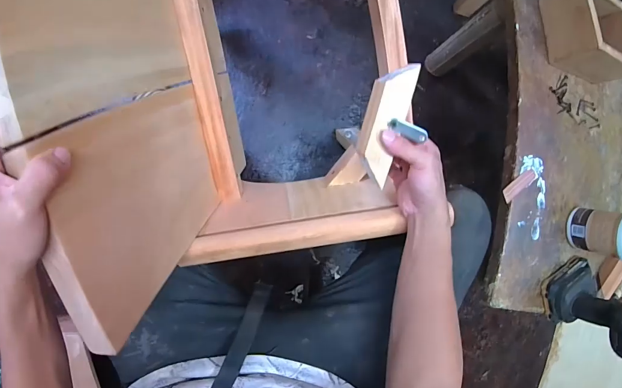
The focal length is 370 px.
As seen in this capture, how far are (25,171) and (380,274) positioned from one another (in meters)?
0.439

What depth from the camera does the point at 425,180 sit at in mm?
411

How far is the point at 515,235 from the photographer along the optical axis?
528 mm

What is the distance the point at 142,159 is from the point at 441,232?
34.2cm

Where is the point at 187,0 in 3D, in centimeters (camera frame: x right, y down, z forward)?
(-16.3, -29.0, 46.2)

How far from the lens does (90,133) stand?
0.264m

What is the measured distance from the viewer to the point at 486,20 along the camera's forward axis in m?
0.664

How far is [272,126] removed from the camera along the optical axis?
1.010 metres

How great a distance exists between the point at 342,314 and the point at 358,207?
0.145m

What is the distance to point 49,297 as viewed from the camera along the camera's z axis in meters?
0.247

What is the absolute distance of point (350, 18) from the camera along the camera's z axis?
1028mm

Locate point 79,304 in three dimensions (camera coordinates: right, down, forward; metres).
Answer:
(-0.183, 0.084, 0.242)

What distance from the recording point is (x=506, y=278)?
0.524m

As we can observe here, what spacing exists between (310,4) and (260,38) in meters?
0.191

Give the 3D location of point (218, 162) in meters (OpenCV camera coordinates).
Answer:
(-0.141, -0.050, 0.554)

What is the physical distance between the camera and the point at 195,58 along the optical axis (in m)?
0.495
